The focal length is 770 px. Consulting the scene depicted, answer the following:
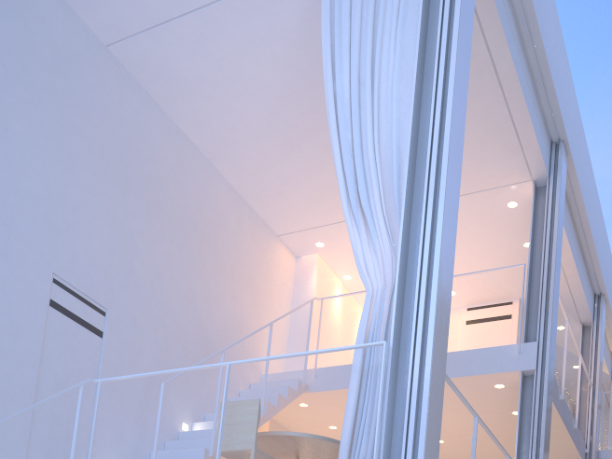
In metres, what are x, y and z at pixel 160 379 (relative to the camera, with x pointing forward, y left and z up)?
(4.38, 0.81, -0.76)

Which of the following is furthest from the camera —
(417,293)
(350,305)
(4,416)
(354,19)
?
(350,305)

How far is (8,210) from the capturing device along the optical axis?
12.2 ft

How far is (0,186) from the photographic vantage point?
3.73 metres

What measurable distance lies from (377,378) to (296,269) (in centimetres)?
318

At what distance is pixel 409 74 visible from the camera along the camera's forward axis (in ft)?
11.5

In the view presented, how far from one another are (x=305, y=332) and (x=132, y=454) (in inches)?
77.9

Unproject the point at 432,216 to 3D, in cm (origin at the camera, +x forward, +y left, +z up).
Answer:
(299, -44, 4)

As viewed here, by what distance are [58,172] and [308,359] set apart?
221 centimetres

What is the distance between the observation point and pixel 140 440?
4.10 metres

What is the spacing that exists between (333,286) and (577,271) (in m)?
1.73

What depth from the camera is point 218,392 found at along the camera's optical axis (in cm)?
417

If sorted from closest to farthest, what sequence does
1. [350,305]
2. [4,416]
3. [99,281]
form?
[4,416], [99,281], [350,305]

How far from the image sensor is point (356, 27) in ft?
12.3

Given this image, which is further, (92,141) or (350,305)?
(350,305)

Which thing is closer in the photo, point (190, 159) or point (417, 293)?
point (417, 293)

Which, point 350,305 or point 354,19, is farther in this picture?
point 350,305

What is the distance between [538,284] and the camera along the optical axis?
482cm

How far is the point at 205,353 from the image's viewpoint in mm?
4812

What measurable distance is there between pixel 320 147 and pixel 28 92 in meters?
1.69

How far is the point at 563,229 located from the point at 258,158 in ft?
6.55

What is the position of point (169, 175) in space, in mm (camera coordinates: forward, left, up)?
(4871, 766, 270)

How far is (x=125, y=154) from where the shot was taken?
15.0 feet
